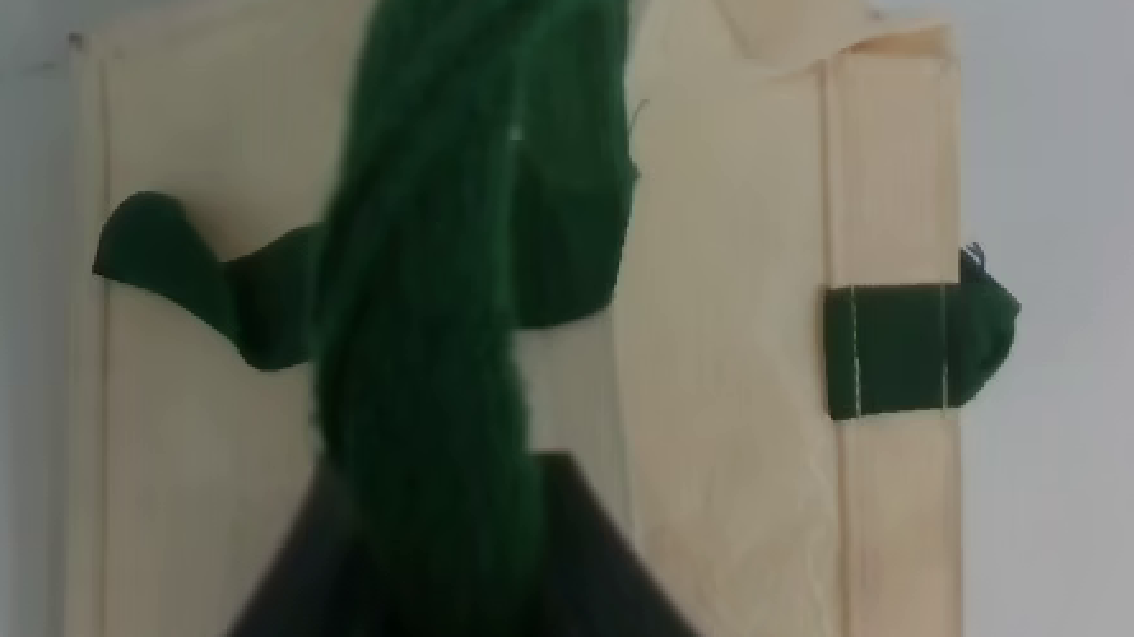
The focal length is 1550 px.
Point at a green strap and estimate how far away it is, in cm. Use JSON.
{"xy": [908, 347], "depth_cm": 46.8}
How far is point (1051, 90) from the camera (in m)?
0.508
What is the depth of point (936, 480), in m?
0.465
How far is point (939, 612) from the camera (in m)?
0.455
